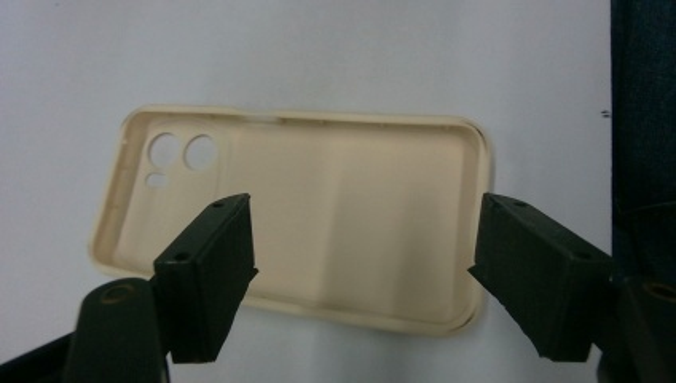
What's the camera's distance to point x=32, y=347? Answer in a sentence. The camera sees point x=32, y=347 at a depth of 0.166 metres.
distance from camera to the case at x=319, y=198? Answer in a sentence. The distance between the lens and the case at x=319, y=198 is 0.150 metres.
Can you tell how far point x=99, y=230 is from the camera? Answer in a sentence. Point x=99, y=230 lies at roughly 0.164 metres from the camera.
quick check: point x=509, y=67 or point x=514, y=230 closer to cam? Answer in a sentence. Between point x=509, y=67 and point x=514, y=230, the one closer to the camera is point x=514, y=230.
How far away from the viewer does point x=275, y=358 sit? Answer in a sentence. Point x=275, y=358 sits 0.139 metres from the camera.
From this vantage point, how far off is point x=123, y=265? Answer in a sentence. Point x=123, y=265 is at a depth of 0.163 metres.
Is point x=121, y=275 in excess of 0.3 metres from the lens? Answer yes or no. no
